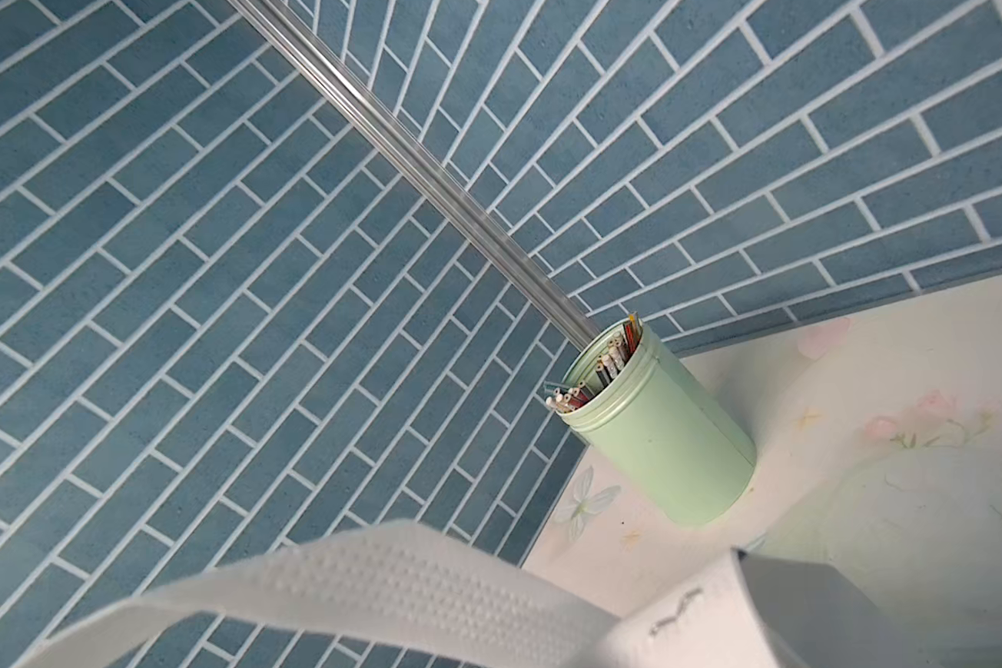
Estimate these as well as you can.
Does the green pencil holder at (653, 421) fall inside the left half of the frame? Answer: no
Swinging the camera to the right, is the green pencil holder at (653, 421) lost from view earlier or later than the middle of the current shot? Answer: later
